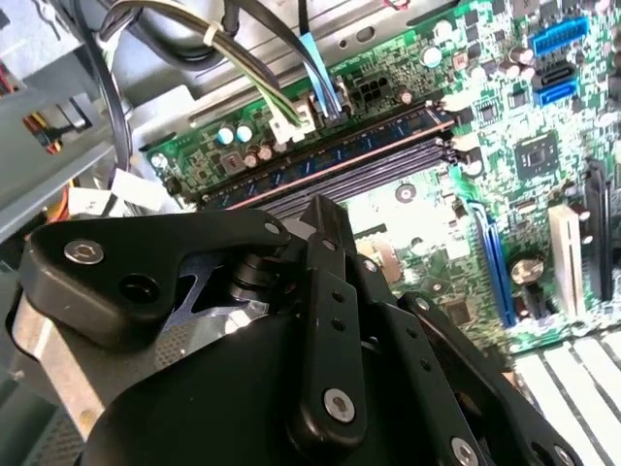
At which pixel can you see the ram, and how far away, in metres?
[330,156], 0.184 metres

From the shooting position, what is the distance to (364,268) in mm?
121

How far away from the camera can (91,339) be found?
0.07 metres

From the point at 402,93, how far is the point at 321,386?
0.16m

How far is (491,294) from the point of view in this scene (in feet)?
0.86

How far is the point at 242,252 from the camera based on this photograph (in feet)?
0.34

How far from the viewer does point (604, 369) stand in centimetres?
26.0

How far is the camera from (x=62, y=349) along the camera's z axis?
64 millimetres

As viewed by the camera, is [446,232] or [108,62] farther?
[446,232]

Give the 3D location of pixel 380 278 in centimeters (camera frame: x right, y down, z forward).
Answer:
(2.3, 1.5, 12.2)

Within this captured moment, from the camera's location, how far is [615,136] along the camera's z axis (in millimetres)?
202

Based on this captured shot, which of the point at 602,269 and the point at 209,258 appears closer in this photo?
the point at 209,258

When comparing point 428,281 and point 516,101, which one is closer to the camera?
point 516,101

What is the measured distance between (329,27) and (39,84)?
0.13 metres

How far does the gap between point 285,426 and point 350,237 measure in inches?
3.29

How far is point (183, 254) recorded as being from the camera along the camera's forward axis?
83 mm

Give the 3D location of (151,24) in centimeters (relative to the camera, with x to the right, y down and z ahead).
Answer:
(-7.8, -10.3, 18.8)

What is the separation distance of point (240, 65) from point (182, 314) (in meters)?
0.09
